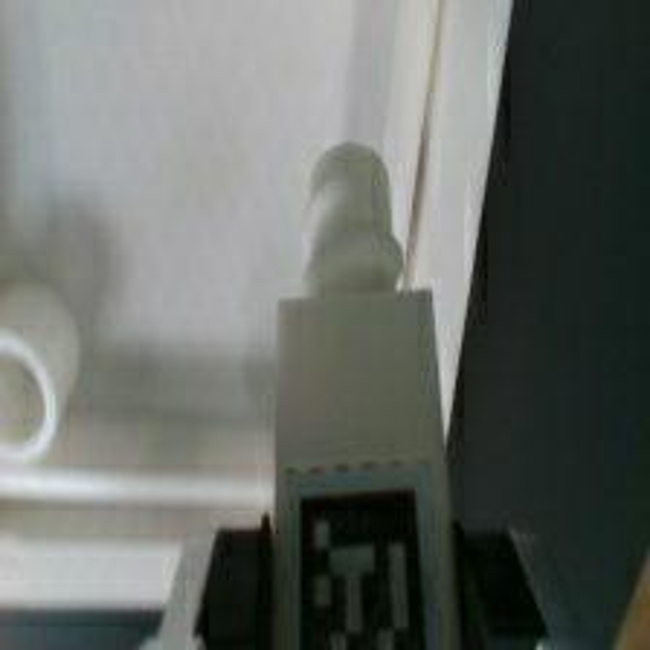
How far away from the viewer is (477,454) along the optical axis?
229 mm

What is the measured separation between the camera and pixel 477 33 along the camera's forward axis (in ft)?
0.518

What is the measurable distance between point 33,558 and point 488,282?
20.3 cm

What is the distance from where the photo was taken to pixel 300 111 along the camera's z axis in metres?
0.176

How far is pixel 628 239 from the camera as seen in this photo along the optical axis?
20.5 centimetres

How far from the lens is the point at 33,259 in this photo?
7.14 inches

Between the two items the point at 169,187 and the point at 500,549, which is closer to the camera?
the point at 500,549

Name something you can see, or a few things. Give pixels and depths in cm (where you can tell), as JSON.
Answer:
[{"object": "held leg", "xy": [361, 378]}, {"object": "panel", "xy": [175, 175], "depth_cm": 17.8}, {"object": "round socket", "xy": [36, 355], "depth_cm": 17.4}]

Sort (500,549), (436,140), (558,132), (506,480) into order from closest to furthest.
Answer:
1. (500,549)
2. (436,140)
3. (558,132)
4. (506,480)

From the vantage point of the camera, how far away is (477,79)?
0.524ft

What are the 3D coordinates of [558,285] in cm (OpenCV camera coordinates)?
(10.3, -0.9, 20.7)

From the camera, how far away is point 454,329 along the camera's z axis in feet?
0.576

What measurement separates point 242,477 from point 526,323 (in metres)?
0.133

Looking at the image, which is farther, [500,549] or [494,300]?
[494,300]

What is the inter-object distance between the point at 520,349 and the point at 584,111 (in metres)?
0.064

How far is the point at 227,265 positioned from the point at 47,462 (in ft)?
0.282

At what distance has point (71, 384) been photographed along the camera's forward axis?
189 millimetres

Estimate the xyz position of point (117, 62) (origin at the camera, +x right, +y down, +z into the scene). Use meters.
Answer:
(-0.076, -0.052, 0.165)
